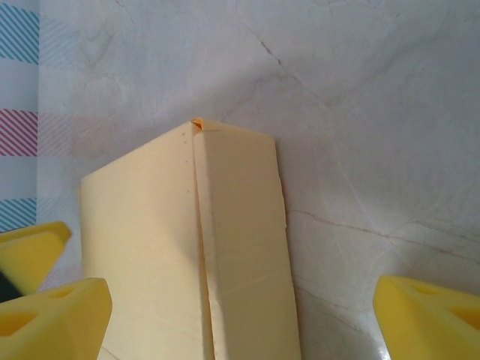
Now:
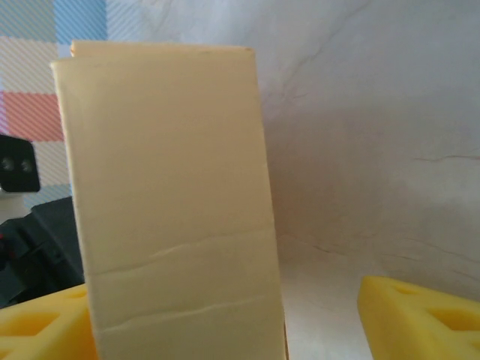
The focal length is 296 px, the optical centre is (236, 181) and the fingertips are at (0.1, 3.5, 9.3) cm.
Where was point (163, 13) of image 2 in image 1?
[100, 53]
